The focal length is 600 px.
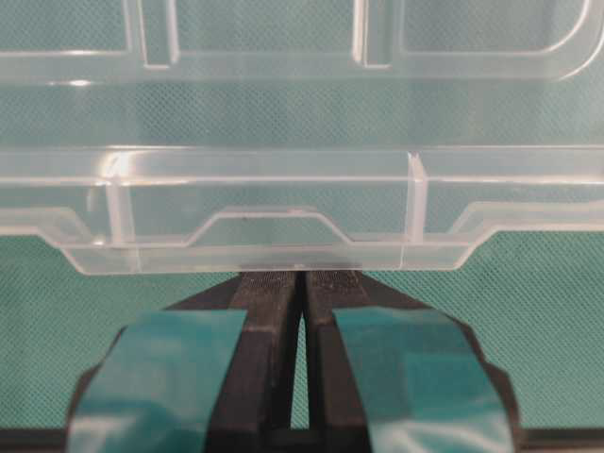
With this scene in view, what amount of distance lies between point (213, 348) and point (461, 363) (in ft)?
0.105

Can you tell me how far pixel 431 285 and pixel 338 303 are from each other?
0.098m

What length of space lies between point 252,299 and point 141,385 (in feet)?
0.108

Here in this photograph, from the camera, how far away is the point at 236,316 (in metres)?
0.089

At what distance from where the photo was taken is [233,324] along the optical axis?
3.40 inches

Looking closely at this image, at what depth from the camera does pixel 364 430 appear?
0.066m

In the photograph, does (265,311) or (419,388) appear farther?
(265,311)

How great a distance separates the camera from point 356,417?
0.067m

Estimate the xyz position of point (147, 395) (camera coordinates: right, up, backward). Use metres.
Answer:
(-0.017, -0.020, -0.070)

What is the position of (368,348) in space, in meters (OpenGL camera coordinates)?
(0.010, -0.017, -0.081)

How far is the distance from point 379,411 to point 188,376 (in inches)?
0.93

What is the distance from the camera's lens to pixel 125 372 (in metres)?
0.074

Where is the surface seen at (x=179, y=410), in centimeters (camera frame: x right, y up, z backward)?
(-1.3, -2.1, -6.8)

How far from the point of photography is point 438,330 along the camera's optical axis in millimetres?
85

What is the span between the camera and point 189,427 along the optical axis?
0.065m

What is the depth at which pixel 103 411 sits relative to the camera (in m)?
0.067

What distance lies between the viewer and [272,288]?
0.357 feet

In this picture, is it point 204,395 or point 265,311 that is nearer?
point 204,395

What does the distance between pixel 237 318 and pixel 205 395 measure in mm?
19

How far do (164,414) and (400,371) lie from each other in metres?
0.029
